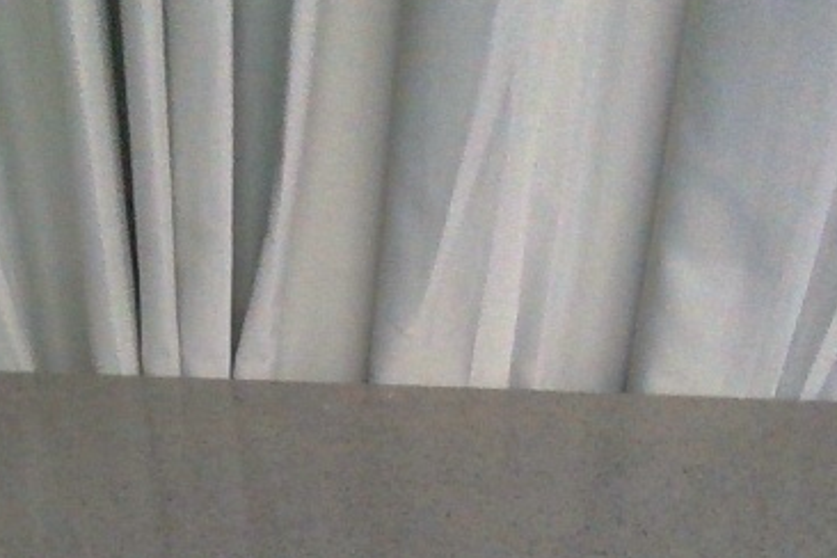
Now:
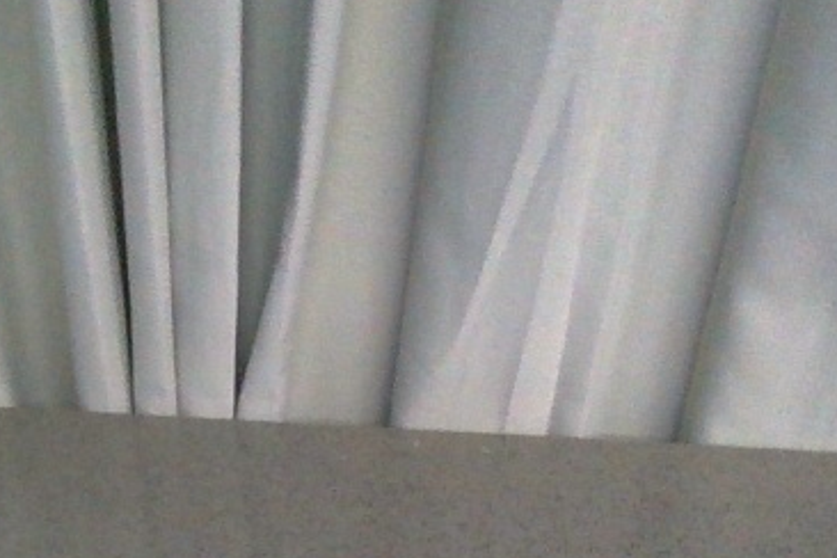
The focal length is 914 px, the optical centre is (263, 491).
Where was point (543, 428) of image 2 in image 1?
[503, 382]
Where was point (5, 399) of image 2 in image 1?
[28, 364]
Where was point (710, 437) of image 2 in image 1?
[651, 387]
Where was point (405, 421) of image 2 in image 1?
[382, 378]
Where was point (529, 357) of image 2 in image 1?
[488, 315]
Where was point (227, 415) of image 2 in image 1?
[224, 375]
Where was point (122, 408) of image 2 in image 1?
[131, 370]
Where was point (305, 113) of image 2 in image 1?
[287, 100]
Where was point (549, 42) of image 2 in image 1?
[490, 34]
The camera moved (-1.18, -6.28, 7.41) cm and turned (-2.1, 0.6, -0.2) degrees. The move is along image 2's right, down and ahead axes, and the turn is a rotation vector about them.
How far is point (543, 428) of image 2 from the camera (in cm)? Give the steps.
Match in image 1: (503, 382)
Lens distortion: small
Corrected for the turn = (503, 382) rotated by (2.1, -0.6, 0.2) degrees = (494, 349)
Shift in y = 349 − 428 = -79 px
Pixels from centre = 349 − 491 = -142 px
Depth = (focal length × move down − pixels from centre × move ahead) / shift = (914 × (-6.28) − (-142) × 7.41) / (-79) = (-5739.92 − (-1052.22)) / (-79) = -4687.7 / (-79) = 59.3 cm
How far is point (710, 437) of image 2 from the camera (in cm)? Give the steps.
Match in image 1: (651, 387)
Lens distortion: small
Corrected for the turn = (651, 387) rotated by (2.1, -0.6, 0.2) degrees = (642, 355)
Shift in y = 355 − 437 = -82 px
Pixels from centre = 355 − 491 = -136 px
Depth = (focal length × move down − pixels from centre × move ahead) / shift = (914 × (-6.28) − (-136) × 7.41) / (-82) = (-5739.92 − (-1007.76)) / (-82) = -4732.16 / (-82) = 57.7 cm
